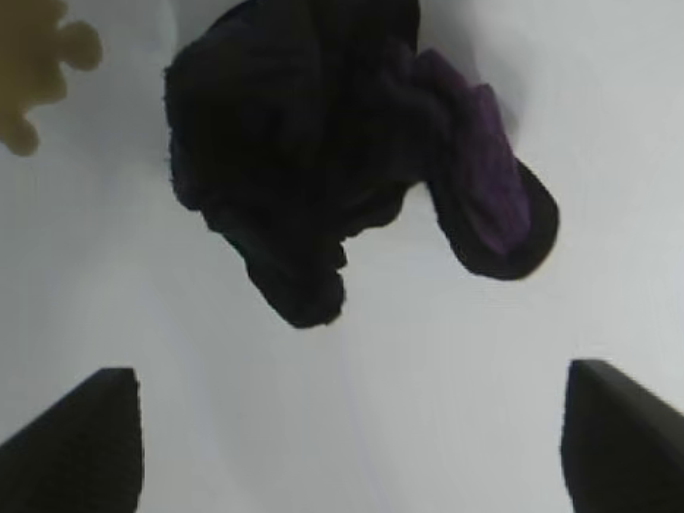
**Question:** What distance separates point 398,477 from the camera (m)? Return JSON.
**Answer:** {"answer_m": 0.268}

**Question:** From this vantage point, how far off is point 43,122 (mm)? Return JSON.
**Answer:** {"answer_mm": 250}

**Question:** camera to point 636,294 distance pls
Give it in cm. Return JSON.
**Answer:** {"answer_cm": 23.1}

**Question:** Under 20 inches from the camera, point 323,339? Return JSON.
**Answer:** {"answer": true}

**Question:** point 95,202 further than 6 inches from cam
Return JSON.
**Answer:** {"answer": true}

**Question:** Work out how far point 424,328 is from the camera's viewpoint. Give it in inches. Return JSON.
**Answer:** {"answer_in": 9.8}

